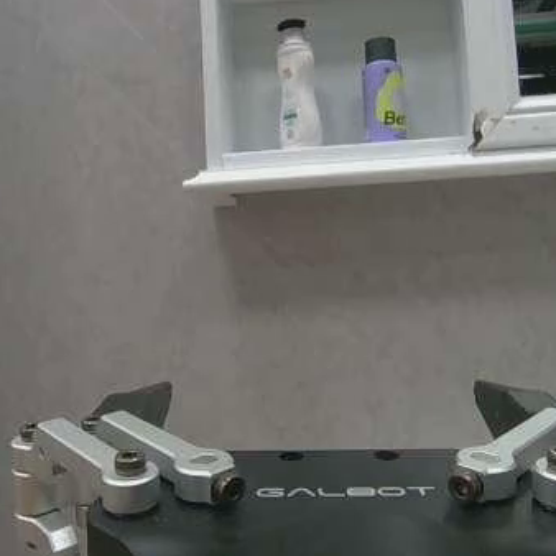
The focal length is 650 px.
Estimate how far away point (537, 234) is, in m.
0.72
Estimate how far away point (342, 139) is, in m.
0.75
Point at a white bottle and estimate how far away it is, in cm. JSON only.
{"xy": [300, 117], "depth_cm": 67.7}
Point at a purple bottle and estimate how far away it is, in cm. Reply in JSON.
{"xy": [380, 79], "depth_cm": 67.3}
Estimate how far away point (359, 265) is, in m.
0.74
